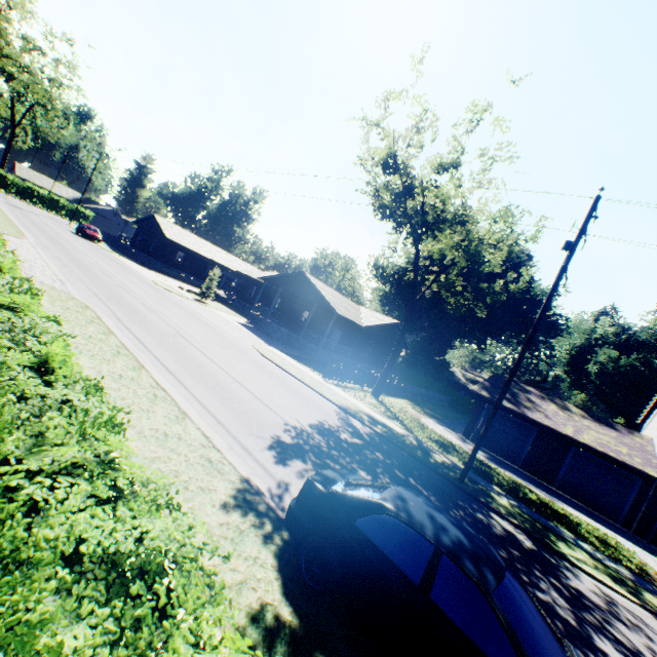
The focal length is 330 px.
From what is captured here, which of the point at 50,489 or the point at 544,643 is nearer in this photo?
the point at 50,489

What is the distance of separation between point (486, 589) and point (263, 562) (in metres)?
2.84

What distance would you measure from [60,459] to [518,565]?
10238 mm

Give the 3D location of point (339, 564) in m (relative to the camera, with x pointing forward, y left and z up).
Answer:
(4.40, -0.14, -3.16)

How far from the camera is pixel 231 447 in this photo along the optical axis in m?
7.50

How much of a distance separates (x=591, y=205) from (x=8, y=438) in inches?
661

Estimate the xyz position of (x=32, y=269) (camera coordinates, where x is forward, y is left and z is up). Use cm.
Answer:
(1437, 1295, 258)

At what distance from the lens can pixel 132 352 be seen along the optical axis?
10.1m

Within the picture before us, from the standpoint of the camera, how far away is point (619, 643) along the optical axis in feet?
22.7

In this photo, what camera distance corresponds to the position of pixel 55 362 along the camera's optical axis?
3760 mm

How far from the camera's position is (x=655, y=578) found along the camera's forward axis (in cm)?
1245

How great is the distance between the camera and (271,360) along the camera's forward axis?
19.0m

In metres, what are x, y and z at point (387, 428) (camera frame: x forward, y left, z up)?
(15.66, -2.81, -4.77)

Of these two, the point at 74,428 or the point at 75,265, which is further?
the point at 75,265

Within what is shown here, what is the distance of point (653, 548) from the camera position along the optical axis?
17.3 metres

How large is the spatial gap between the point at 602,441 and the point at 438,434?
10.1 metres

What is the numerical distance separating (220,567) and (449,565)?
2.85 m

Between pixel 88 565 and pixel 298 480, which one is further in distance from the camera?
pixel 298 480

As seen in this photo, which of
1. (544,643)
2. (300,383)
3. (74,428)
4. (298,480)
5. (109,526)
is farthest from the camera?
(300,383)

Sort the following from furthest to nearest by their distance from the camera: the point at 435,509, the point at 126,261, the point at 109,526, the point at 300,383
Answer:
the point at 126,261, the point at 300,383, the point at 435,509, the point at 109,526

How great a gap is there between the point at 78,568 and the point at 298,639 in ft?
10.1

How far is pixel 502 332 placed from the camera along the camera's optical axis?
53.8m

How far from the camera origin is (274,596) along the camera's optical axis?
4129 mm
